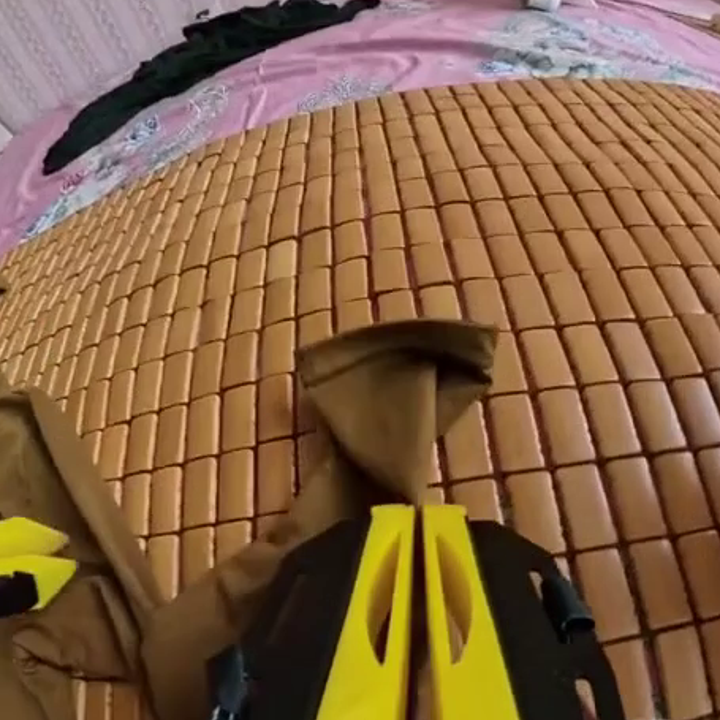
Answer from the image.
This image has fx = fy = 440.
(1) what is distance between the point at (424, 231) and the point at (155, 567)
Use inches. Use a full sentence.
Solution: A straight line from the point at (424, 231) to the point at (155, 567) would be 9.1 inches long.
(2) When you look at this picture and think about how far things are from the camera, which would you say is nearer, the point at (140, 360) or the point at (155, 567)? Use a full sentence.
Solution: Between the point at (140, 360) and the point at (155, 567), the one closer to the camera is the point at (155, 567).
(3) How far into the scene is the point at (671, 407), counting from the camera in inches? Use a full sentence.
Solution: The distance from the camera to the point at (671, 407) comes out to 6.5 inches.
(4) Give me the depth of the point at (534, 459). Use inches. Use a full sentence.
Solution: From the viewpoint of this photo, the point at (534, 459) is 6.6 inches away.
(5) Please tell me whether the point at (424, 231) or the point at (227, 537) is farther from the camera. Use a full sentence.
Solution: Seen from the camera, of the point at (424, 231) and the point at (227, 537) the further one is the point at (424, 231).
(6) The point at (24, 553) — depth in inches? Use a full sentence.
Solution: Measured from the camera, the point at (24, 553) is 7.5 inches away.
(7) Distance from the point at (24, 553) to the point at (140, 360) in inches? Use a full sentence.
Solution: The point at (24, 553) lies at a distance from the point at (140, 360) of about 5.2 inches.
